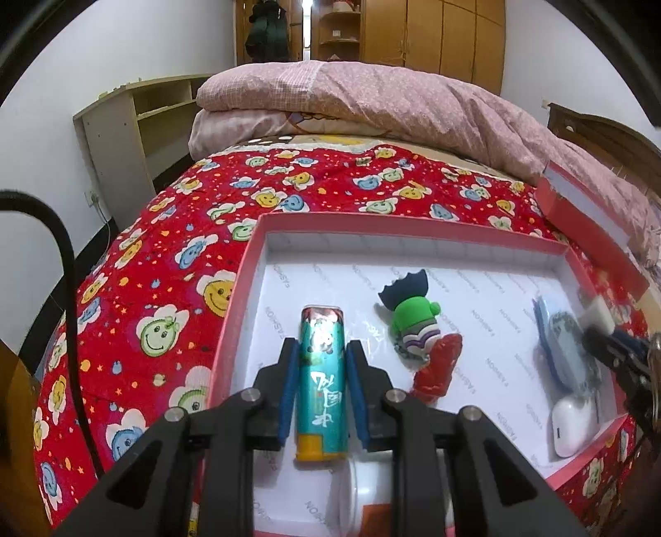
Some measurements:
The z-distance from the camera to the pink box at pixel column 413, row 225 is 0.158 m.
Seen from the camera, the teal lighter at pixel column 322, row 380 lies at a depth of 0.110 m.
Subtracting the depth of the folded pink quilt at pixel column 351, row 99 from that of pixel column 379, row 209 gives -0.233 m.
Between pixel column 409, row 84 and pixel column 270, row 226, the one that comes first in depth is pixel column 270, row 226.
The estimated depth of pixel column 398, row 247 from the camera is 0.167 m.
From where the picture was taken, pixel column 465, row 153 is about 0.498 m away.
